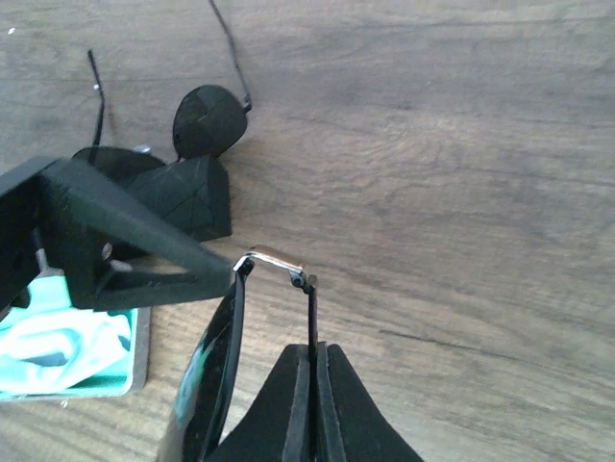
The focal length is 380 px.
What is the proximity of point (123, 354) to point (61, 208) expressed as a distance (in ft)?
0.521

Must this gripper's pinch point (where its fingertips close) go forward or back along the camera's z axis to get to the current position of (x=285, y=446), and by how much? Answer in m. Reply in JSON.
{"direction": "back", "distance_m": 0.040}

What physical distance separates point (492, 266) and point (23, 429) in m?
0.338

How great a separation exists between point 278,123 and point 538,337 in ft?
0.737

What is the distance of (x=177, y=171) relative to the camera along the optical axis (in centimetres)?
25.9

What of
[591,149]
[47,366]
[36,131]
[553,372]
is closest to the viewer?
[553,372]

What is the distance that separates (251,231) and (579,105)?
0.758 ft

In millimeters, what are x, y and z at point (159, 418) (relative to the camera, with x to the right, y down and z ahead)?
(-95, 122, 243)

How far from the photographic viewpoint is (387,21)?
0.298m

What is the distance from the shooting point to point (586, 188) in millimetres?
220

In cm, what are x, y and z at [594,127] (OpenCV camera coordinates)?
(17.9, -6.4, 23.0)

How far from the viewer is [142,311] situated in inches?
10.29

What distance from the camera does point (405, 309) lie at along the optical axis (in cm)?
22.5

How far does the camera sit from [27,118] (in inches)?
14.78

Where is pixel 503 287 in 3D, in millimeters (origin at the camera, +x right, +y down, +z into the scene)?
(114, 33, 215)

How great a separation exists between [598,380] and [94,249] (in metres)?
0.249

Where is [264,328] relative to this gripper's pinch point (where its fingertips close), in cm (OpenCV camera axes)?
(-2.8, 2.9, 14.9)

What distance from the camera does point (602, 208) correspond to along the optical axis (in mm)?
215

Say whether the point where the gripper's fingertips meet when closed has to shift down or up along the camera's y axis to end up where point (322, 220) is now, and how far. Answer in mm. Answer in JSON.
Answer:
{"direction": "up", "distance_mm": 41}

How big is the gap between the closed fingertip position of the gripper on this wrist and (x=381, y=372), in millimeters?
139

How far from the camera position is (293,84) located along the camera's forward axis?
0.990 feet

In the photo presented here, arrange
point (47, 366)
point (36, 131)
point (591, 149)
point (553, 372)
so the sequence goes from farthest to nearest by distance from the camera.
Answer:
1. point (36, 131)
2. point (47, 366)
3. point (591, 149)
4. point (553, 372)

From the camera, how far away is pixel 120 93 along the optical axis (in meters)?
0.352

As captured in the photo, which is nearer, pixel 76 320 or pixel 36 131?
pixel 76 320

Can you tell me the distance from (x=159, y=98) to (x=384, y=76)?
19.9 centimetres

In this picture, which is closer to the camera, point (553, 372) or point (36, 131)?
point (553, 372)

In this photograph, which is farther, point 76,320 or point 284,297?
point 76,320
